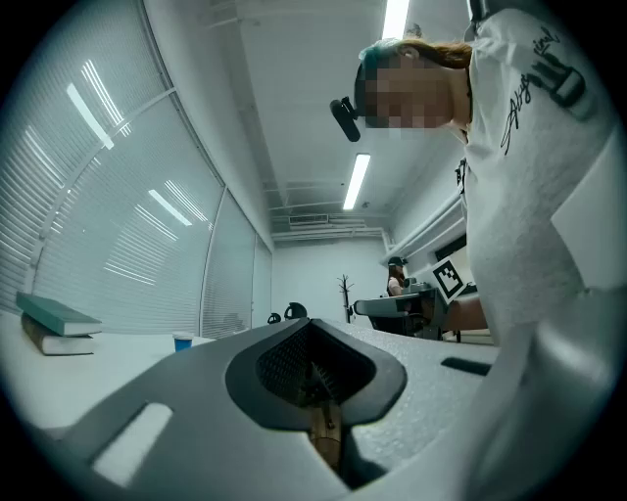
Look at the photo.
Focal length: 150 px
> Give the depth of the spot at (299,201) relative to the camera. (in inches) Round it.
132
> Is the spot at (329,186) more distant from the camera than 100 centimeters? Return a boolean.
true
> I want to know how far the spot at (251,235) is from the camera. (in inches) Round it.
90
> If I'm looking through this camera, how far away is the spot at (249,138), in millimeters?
1983
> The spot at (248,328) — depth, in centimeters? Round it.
177
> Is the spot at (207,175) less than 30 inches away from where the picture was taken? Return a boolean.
false
